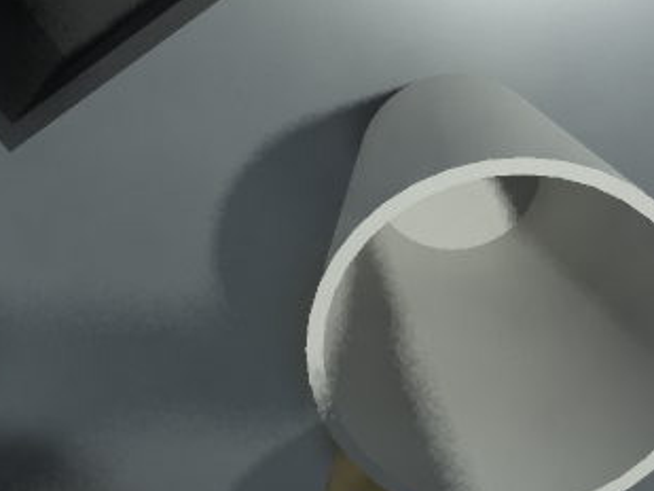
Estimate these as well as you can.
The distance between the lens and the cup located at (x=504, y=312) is 0.266 m.
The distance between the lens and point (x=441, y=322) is 0.263 m.
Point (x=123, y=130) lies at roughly 0.288 m from the camera.
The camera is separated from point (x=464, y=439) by 0.226 m.
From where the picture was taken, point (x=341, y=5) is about 0.274 m away.
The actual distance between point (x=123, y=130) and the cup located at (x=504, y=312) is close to 0.113 m.
